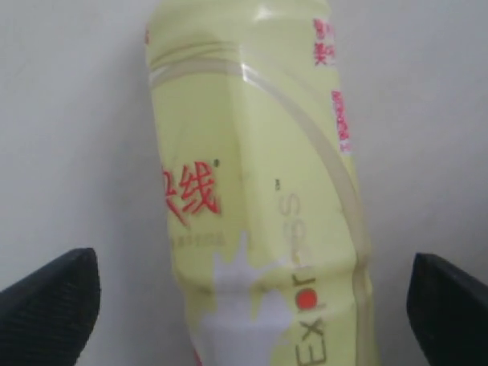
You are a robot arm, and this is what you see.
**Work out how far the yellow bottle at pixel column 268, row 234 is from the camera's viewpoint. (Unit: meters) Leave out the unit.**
0.102

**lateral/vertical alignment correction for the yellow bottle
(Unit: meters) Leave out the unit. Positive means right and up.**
[0.002, 0.022]

